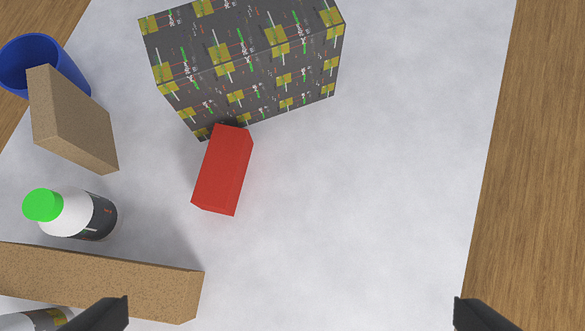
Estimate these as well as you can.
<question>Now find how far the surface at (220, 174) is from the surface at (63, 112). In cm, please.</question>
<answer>16.6</answer>
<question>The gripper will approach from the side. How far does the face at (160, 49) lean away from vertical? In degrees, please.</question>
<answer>90</answer>
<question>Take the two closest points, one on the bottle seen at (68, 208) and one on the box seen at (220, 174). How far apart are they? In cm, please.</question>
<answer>9.5</answer>
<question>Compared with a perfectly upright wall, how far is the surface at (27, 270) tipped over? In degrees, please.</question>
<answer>90</answer>
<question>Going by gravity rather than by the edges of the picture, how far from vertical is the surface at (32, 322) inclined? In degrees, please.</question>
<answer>1</answer>
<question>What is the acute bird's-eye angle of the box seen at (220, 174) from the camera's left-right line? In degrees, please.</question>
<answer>77</answer>
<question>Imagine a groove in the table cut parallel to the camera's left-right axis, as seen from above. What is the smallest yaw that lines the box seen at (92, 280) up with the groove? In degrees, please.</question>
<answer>9</answer>
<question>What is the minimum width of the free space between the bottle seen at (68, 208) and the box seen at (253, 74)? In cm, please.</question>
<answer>12.3</answer>
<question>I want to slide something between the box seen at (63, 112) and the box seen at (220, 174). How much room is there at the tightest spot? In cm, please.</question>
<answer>11.6</answer>
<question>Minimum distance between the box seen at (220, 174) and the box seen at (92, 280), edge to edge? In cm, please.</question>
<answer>6.8</answer>
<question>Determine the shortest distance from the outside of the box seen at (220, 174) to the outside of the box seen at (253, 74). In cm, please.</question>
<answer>0.4</answer>
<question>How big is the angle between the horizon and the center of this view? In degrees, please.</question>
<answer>73</answer>
